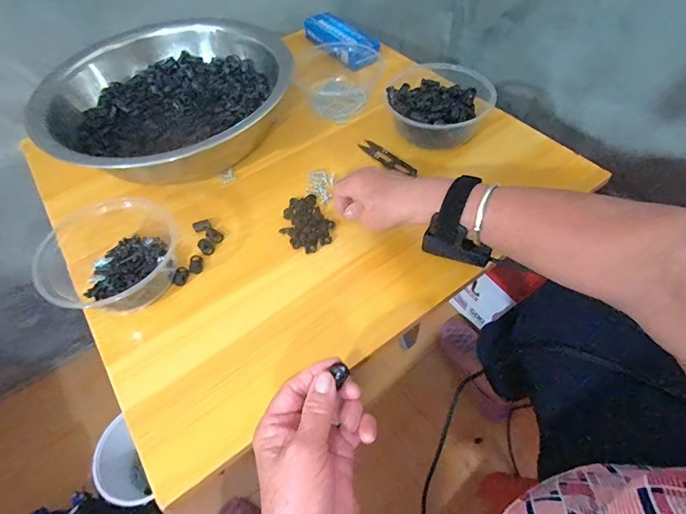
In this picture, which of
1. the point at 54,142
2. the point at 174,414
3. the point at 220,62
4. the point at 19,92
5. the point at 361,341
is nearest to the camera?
the point at 174,414

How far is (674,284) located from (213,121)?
556 mm

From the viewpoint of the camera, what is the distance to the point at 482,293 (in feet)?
2.731

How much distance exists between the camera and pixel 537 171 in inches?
22.01

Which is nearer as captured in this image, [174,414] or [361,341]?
[174,414]

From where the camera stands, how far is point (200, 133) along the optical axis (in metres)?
0.563

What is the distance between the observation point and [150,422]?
1.115ft

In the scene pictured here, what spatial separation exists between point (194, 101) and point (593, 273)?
1.858 ft

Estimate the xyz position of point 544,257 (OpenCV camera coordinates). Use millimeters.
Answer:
(163, 0, 321)

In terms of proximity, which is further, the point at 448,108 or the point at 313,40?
the point at 313,40

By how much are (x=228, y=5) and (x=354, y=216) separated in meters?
0.499

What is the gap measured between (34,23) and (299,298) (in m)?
0.507

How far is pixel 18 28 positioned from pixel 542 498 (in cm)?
77.3

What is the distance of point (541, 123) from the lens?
0.958 meters

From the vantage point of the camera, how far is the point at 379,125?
535 millimetres

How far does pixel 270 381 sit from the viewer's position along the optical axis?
375 millimetres

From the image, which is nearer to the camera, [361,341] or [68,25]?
[361,341]

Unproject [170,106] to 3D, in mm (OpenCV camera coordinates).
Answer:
(-257, -225, 594)

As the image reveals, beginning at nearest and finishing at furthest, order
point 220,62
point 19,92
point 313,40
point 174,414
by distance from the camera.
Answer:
point 174,414 < point 19,92 < point 220,62 < point 313,40

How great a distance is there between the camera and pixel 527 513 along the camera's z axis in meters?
0.310

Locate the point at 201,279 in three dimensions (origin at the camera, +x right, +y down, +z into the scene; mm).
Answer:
(-153, 24, 428)

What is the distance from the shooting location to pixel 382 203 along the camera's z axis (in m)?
0.403

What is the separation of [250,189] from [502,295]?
53.3 cm
